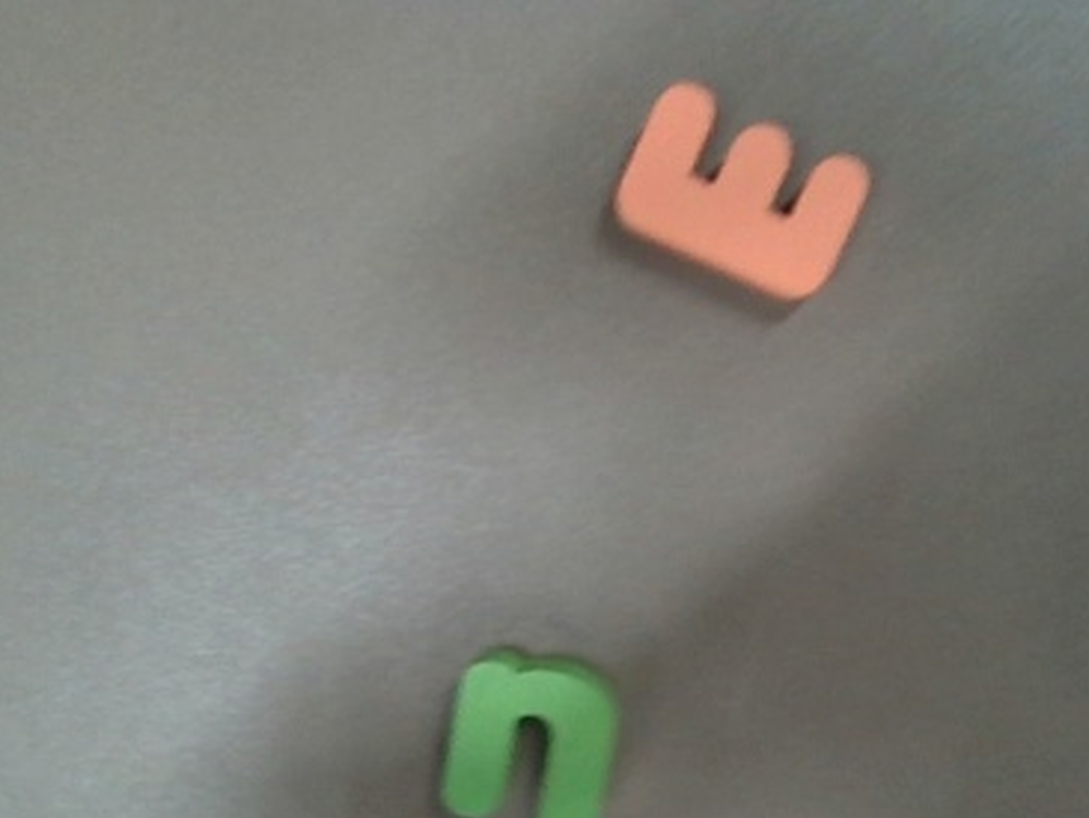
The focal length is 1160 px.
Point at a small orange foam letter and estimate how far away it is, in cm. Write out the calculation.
Pixel: (721, 218)
Edge pixels: (638, 145), (845, 243)
Apparent size = √((845 − 638)² + (243 − 145)²) = 229 px
True size ≈ 3.2 cm
Distance from the camera = focal length × true size / apparent size = 1160 × 3.2 / 229 = 16.2 cm
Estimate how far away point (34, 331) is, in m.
0.173
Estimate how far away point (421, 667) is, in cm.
17.6
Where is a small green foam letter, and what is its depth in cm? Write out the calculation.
Pixel: (510, 685)
Edge pixels: (453, 726), (614, 757)
Apparent size = √((614 − 453)² + (757 − 726)²) = 164 px
True size ≈ 2.4 cm
Distance from the camera = focal length × true size / apparent size = 1160 × 2.4 / 164 = 17.0 cm
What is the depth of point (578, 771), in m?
0.169
